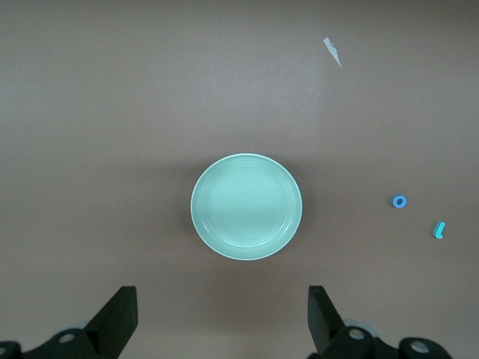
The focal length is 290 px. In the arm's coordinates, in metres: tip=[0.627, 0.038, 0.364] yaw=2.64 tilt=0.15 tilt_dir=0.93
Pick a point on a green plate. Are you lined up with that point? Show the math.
Green plate: pixel (247, 203)
Where the gripper would land: (239, 169)
Error right in the picture ≈ 0.012 m
Error up in the picture ≈ -0.064 m
Picture right, in the arm's axes = (cos(yaw), sin(yaw)) = (cos(2.64), sin(2.64)) = (-0.877, 0.481)
Picture up, in the arm's axes = (-sin(yaw), cos(yaw)) = (-0.481, -0.877)
Move = error right × picture right + error up × picture up = 0.012 × (-0.877, 0.481) + (-0.064) × (-0.481, -0.877) = (0.020, 0.062) m
Target = tip + move = (0.627, 0.038) + (0.020, 0.062) = (0.647, 0.100) m
Length of the move = √(0.020² + 0.062²) = 0.065 m
Lined up (within 0.02 m)? 0.065 ≥ 0.02, so no
